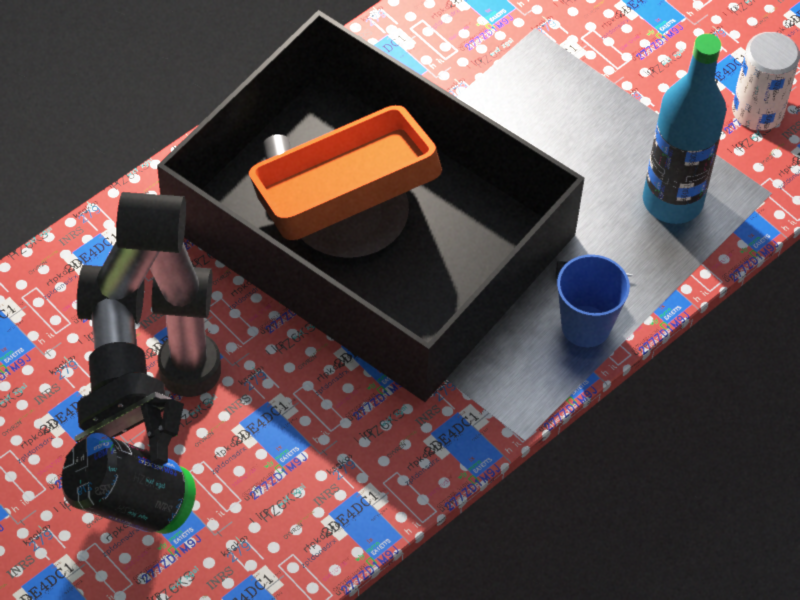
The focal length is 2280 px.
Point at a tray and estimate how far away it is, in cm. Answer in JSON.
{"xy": [345, 172], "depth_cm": 271.3}
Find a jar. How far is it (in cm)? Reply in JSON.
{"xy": [127, 485], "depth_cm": 212.9}
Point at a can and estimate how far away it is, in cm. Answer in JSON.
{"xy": [765, 80], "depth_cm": 276.9}
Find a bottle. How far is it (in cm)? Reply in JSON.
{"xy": [686, 138], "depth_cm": 263.2}
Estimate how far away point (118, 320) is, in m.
2.25
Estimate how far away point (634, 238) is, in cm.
276.5
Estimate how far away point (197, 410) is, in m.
2.62
